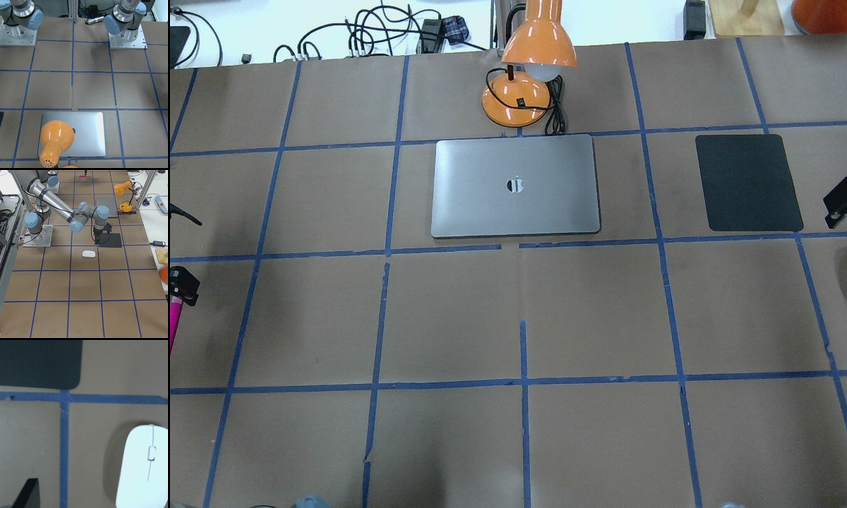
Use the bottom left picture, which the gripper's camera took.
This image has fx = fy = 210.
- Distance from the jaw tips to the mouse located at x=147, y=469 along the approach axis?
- Approximately 6.5 cm.
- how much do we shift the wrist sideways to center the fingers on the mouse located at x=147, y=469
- Right 5.2 cm.
